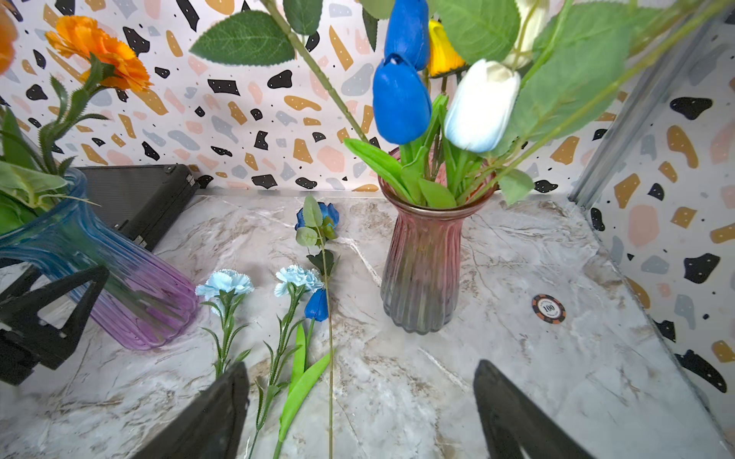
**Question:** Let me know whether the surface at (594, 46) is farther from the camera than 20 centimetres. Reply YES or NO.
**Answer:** NO

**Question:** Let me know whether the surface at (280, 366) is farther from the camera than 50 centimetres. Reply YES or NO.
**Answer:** NO

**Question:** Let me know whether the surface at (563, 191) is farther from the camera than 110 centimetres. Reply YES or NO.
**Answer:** NO

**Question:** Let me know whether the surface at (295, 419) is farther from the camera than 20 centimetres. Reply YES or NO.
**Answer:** YES

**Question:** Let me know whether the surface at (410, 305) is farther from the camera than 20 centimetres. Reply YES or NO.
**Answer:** YES

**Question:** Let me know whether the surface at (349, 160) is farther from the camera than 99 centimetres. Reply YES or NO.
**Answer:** NO

